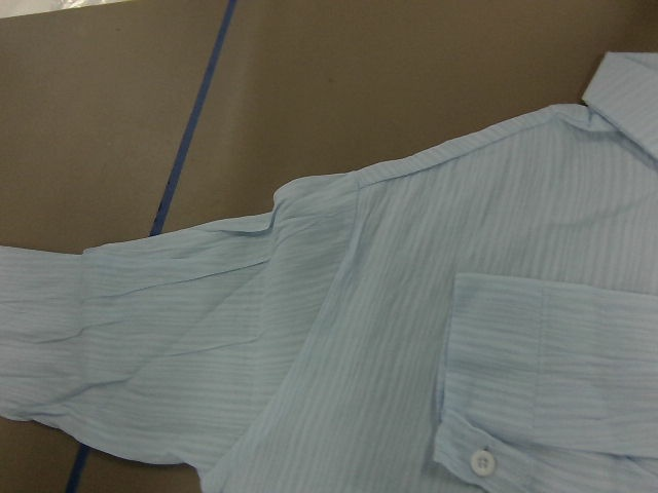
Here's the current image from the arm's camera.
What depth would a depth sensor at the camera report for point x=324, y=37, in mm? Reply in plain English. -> From the lens, point x=324, y=37 is about 399 mm away.
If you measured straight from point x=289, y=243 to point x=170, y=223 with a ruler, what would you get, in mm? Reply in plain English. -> distance from point x=289, y=243 to point x=170, y=223 is roughly 108 mm
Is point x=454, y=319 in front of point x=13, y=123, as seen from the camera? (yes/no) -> Yes.
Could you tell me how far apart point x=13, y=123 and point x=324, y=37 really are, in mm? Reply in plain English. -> A straight line from point x=13, y=123 to point x=324, y=37 would be 336 mm long.
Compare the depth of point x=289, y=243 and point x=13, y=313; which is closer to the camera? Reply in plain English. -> Measured from the camera, the closer of point x=289, y=243 and point x=13, y=313 is point x=289, y=243.
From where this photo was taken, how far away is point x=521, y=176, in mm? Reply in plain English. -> Looking through the camera, point x=521, y=176 is about 303 mm away.
